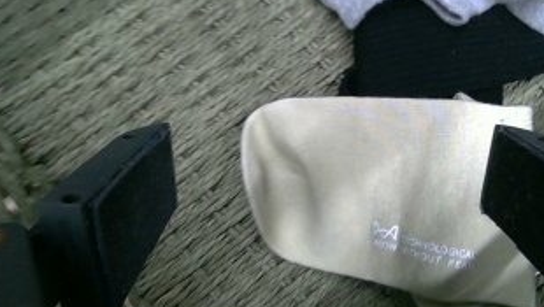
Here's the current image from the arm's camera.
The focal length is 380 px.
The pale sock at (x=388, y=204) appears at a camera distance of 15 cm.
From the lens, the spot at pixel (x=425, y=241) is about 14 cm away.
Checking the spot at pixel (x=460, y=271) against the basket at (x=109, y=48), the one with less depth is the spot at pixel (x=460, y=271).
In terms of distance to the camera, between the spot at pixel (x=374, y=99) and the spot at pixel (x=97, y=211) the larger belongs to the spot at pixel (x=374, y=99).
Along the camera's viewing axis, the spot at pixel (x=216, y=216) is 18 cm out.
